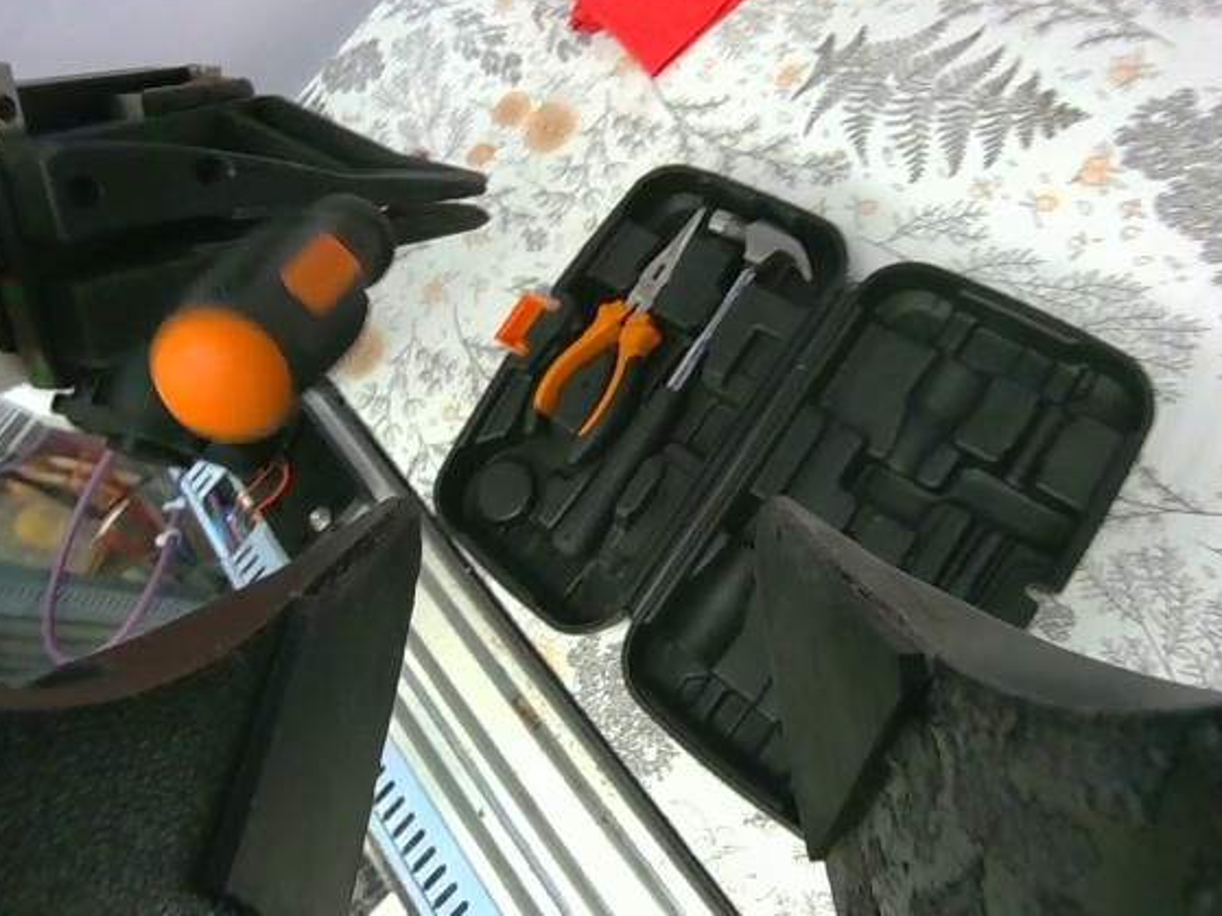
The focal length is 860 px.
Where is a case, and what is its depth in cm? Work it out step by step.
Position in the image: (954, 425)
Edge pixels: (624, 665), (941, 269)
Size in the image = √((941 - 624)² + (665 - 269)²) = 507 px
Physical size ≈ 24.5 cm
Depth = focal length · physical size / size in the image = 860 · 24.5 / 507 = 41.6 cm
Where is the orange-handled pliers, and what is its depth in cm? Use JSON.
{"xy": [621, 324], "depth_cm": 48.8}
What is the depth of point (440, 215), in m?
0.26
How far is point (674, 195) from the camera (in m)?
0.51
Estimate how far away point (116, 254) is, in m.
0.21
